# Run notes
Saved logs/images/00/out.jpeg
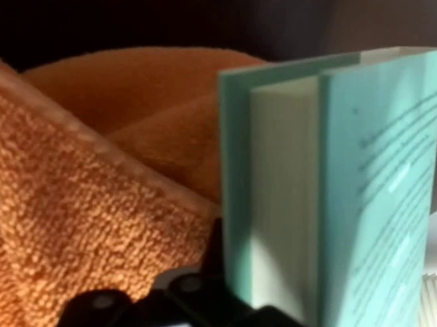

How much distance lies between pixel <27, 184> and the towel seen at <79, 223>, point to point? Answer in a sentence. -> That's roughly 1.7 cm.
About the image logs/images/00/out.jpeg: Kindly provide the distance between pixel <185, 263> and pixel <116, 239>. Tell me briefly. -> approx 2.1 cm
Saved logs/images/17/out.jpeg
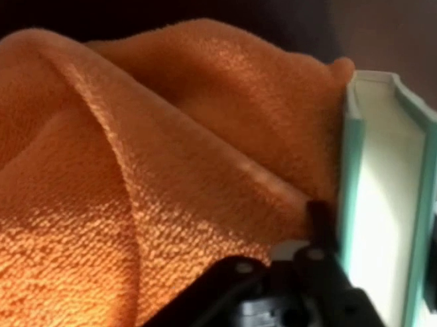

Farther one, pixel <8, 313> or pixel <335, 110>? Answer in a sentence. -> I think pixel <335, 110>.
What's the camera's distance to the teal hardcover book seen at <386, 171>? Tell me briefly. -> About 13.3 cm.
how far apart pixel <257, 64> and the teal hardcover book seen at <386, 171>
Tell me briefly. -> approx 6.0 cm
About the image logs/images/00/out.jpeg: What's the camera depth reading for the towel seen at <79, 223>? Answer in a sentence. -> The camera is 14.2 cm from the towel seen at <79, 223>.
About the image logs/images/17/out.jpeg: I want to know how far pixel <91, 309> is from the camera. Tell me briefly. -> About 13.9 cm from the camera.
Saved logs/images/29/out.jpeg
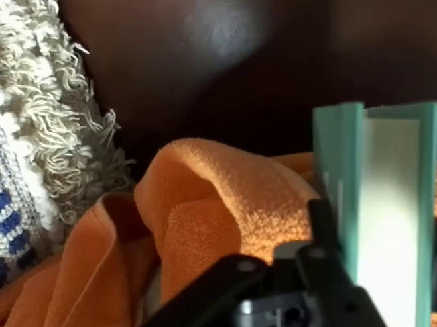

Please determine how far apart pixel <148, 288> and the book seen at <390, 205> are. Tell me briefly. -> 24.5 cm
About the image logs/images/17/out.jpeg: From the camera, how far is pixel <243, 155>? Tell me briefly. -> Looks like 15.5 cm.
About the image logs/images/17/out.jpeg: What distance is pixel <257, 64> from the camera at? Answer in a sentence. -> I'd say 16.6 cm.
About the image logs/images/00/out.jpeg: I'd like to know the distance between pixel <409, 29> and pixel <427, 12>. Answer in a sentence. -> The distance is about 2.5 cm.
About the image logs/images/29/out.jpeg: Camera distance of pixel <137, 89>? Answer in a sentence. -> The depth is 40.8 cm.
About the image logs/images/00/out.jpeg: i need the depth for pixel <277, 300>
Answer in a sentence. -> The depth is 12.7 cm.
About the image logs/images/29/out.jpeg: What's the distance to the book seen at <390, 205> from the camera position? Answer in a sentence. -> The book seen at <390, 205> sits about 13.9 cm away.
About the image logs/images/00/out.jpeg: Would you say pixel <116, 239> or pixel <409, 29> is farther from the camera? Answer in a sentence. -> My answer is pixel <409, 29>.
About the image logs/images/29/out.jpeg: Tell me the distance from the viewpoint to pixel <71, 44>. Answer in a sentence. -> I'd estimate 39.0 cm.
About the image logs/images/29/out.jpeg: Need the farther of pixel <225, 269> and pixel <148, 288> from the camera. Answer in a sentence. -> Pixel <148, 288> is the farther one.
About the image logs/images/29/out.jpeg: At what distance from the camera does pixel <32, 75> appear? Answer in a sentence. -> I'd estimate 36.4 cm.
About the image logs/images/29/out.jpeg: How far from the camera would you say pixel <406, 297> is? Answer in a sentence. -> The camera is 13.8 cm from pixel <406, 297>.
